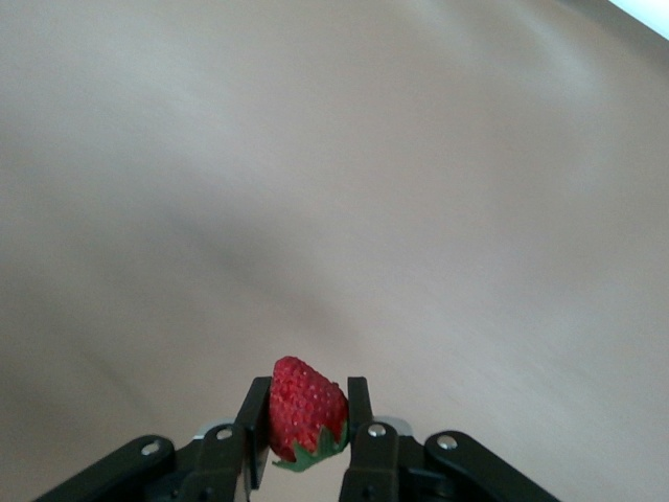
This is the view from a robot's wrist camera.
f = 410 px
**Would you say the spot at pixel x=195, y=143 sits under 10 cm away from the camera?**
No.

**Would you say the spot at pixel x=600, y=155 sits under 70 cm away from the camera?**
Yes.

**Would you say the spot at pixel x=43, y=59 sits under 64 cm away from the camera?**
Yes.

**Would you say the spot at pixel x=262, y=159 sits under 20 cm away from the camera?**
No.

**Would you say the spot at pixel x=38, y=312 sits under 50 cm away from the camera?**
Yes.

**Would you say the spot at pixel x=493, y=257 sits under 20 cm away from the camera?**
No.

